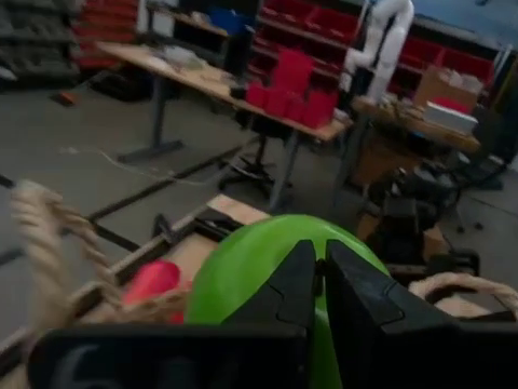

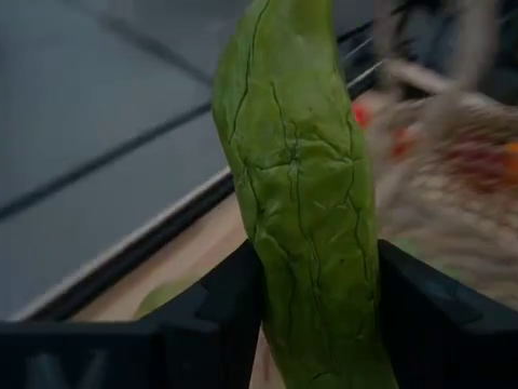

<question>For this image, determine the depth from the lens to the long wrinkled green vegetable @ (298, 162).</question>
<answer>0.08 m</answer>
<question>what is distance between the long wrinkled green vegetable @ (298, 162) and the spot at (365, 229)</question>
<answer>0.02 m</answer>
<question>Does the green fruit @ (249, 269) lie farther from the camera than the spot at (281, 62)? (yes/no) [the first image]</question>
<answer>no</answer>
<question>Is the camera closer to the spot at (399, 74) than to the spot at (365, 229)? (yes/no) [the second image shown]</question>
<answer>no</answer>
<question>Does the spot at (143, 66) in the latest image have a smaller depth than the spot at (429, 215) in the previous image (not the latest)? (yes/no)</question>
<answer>no</answer>
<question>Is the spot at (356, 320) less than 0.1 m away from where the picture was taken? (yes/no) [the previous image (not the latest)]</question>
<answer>yes</answer>
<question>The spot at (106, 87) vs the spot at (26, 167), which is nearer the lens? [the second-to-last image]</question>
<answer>the spot at (26, 167)</answer>
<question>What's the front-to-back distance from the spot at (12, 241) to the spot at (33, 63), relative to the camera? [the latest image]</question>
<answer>0.82 m</answer>
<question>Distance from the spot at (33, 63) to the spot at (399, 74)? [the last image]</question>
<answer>2.38 m</answer>
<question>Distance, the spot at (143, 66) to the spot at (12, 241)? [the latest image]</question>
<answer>1.44 m</answer>
